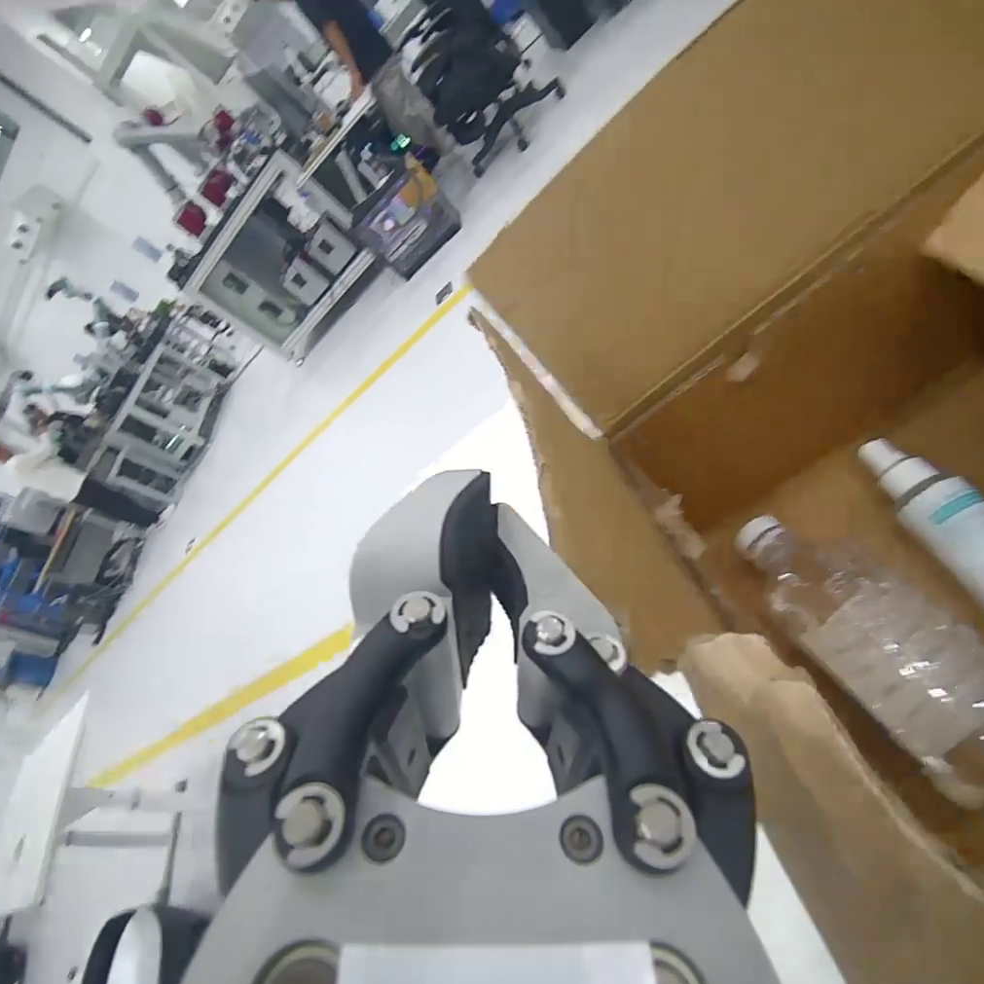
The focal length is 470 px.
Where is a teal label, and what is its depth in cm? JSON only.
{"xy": [957, 508], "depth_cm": 24.7}
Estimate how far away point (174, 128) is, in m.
2.655
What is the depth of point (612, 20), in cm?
245.4
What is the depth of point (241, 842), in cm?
6.0
